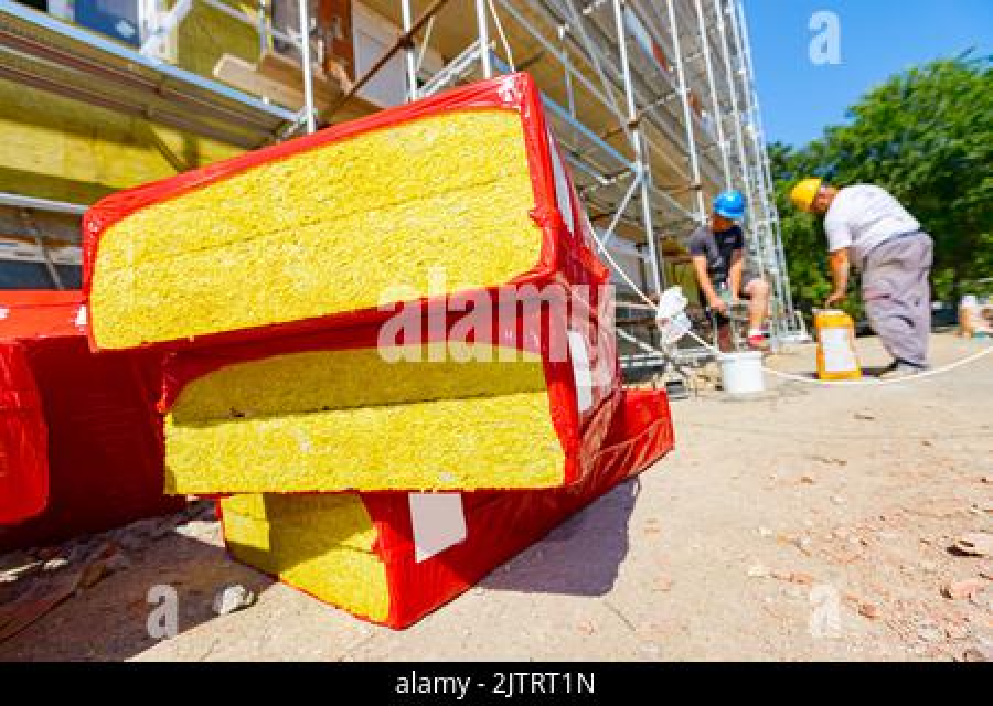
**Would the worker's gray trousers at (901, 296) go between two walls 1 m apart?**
Yes

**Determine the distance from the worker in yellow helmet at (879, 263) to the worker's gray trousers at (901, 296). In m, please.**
0.28 m

